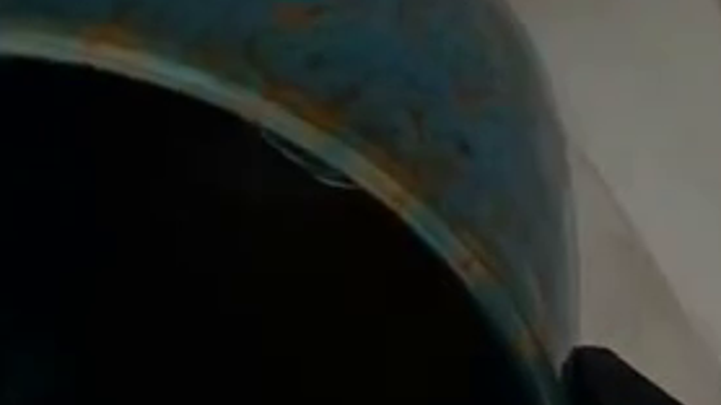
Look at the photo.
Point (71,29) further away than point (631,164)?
no
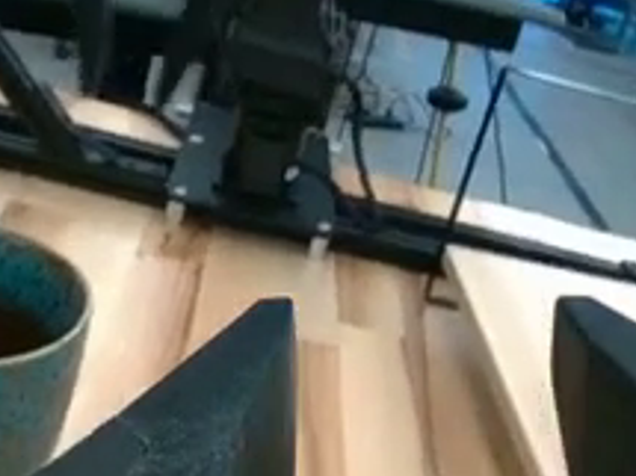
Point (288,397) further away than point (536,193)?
no
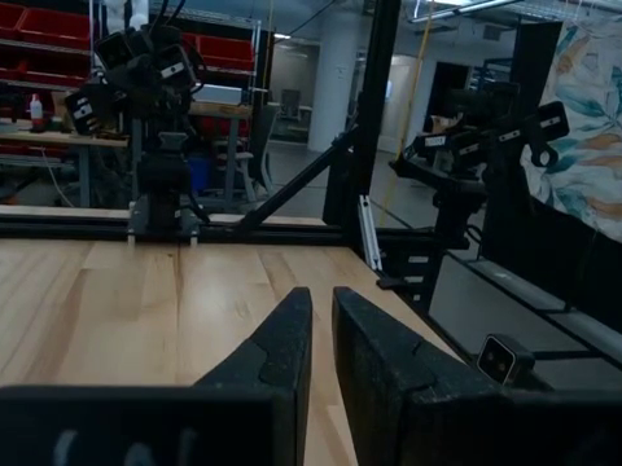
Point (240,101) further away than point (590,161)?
yes
